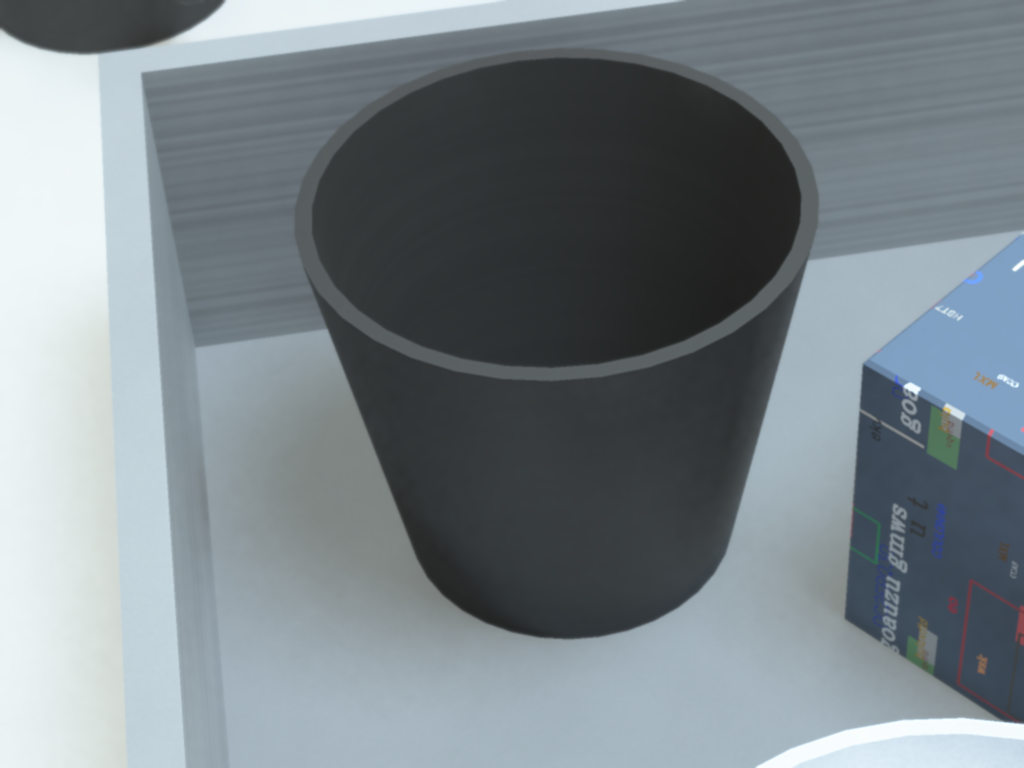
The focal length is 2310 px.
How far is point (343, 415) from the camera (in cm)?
47.7
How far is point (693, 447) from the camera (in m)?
0.392
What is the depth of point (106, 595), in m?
0.448
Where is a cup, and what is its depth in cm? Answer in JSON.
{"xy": [555, 271], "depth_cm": 45.5}
